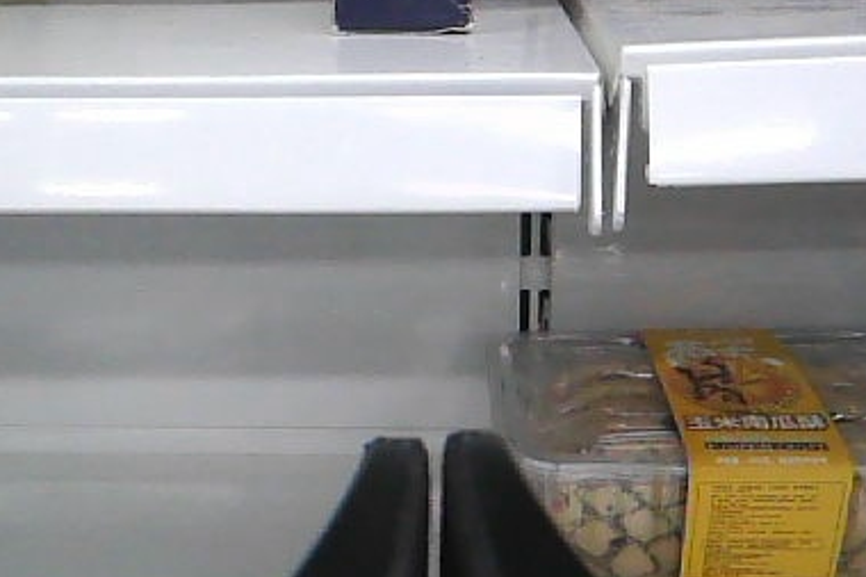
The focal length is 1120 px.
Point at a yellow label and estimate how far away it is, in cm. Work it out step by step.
Pixel: (748, 457)
Opposite edges: (688, 472), (851, 453)
Size in the image = √((851 - 688)² + (472 - 453)²) = 164 px
Real size ≈ 7.4 cm
Distance = focal length × real size / size in the image = 1120 × 7.4 / 164 = 50.5 cm
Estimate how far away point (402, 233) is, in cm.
65.0
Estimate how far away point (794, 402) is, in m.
0.55
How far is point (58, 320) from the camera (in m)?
0.68
